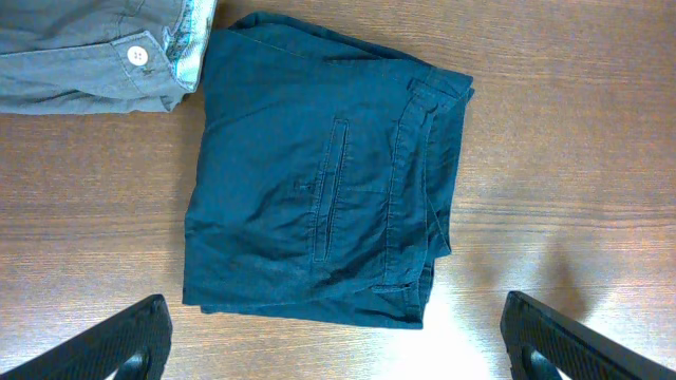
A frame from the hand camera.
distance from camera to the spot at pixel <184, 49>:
0.30 m.
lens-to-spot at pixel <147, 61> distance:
0.28 m.
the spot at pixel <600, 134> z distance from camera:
0.41 m.
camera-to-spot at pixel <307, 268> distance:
0.32 m.
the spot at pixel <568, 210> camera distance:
0.40 m.
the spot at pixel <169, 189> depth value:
0.33 m.
